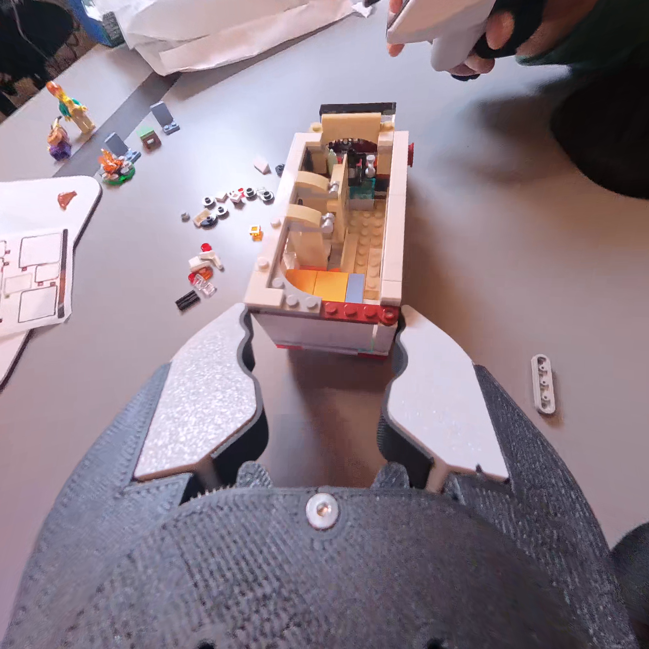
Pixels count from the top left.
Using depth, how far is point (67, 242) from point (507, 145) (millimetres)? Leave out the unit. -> 383
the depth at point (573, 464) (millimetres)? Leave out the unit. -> 134
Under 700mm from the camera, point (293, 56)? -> Yes
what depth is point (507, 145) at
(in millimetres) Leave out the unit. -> 231
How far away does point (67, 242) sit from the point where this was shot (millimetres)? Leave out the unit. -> 232
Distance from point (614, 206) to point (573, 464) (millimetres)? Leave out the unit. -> 184
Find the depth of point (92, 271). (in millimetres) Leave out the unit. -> 221
